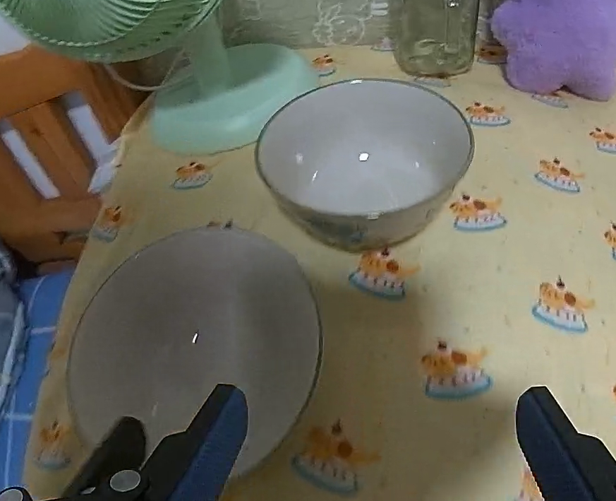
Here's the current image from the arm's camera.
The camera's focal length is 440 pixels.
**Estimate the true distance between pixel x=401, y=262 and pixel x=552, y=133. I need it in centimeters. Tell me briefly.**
Best guess: 19.3cm.

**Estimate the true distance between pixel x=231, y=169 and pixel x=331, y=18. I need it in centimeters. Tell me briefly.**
Best guess: 22.8cm.

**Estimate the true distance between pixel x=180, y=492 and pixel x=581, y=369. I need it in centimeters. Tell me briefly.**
Best guess: 22.6cm.

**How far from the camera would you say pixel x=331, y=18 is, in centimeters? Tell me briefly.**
About 44.1cm from the camera.

